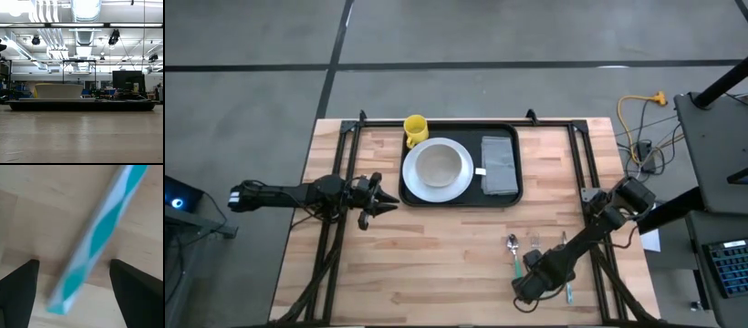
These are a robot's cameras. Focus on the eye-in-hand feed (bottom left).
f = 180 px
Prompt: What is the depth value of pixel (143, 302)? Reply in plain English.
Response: The camera is 7.9 centimetres from pixel (143, 302).

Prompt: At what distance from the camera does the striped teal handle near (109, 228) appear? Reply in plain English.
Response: The camera is 10.0 centimetres from the striped teal handle near (109, 228).

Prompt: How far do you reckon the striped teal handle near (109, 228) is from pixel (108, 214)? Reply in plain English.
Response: I get 0.8 centimetres.

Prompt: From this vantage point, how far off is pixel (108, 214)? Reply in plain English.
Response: The camera is 9.6 centimetres from pixel (108, 214).

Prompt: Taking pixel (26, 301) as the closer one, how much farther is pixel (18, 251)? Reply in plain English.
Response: Close to 2.4 centimetres.

